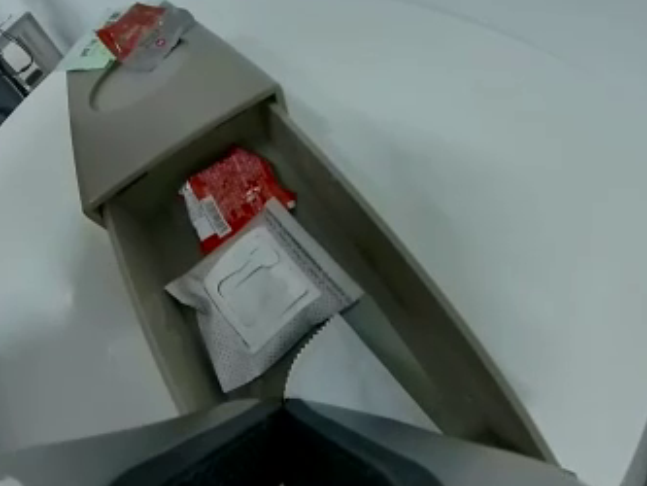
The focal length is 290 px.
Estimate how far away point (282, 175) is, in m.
0.174
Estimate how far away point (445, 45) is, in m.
0.226
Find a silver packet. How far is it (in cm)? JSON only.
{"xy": [255, 286], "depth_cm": 14.7}
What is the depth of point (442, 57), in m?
0.220
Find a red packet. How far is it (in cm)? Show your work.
Location: (232, 195)
Edge pixels: (189, 217), (273, 171)
Size in the image = √((273 − 189)² + (217 − 171)²) = 96 px
Real size ≈ 5.7 cm
Depth = focal length × real size ÷ size in the image = 290 × 5.7 ÷ 96 = 17.2 cm
